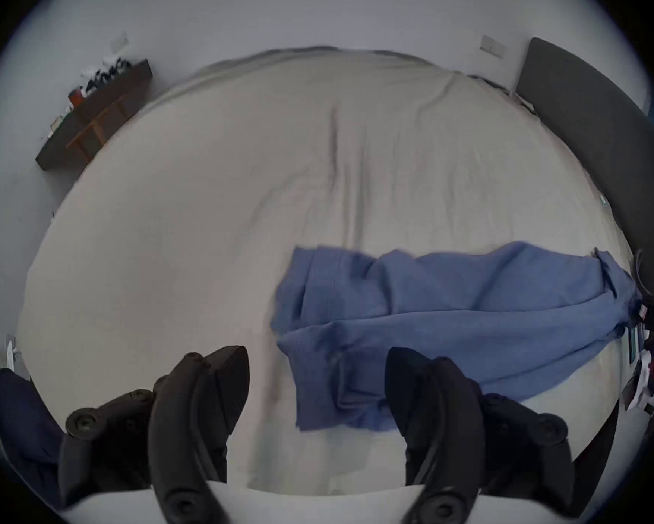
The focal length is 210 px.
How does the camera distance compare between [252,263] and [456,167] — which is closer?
[252,263]

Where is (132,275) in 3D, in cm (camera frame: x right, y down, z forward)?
(-22.8, 1.8, 17.9)

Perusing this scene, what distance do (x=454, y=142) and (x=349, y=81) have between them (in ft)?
1.067

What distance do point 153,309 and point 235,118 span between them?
13.95 inches

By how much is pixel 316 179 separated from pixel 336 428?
240 millimetres

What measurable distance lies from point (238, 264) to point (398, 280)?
0.466ft

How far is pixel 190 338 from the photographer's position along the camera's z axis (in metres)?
0.153

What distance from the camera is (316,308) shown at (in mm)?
161

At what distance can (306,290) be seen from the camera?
167 mm

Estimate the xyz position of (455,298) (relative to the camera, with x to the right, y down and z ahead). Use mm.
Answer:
(112, 32, 162)

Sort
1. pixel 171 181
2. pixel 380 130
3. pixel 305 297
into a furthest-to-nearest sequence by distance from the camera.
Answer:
pixel 380 130 > pixel 171 181 > pixel 305 297

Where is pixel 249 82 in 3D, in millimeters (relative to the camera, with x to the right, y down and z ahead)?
(-216, -508, 429)

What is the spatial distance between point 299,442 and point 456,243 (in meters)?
0.225

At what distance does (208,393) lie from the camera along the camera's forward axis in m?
0.059

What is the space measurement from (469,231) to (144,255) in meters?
0.373

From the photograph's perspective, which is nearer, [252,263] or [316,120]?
[252,263]

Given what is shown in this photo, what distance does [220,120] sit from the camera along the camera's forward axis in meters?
0.317

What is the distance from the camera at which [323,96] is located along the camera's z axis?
34.7 cm

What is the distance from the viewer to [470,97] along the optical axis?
0.443 meters

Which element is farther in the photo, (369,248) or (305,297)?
(369,248)

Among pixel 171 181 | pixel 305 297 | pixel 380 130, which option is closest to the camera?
pixel 305 297

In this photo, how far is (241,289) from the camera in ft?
0.569

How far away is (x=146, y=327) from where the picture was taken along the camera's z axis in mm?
154
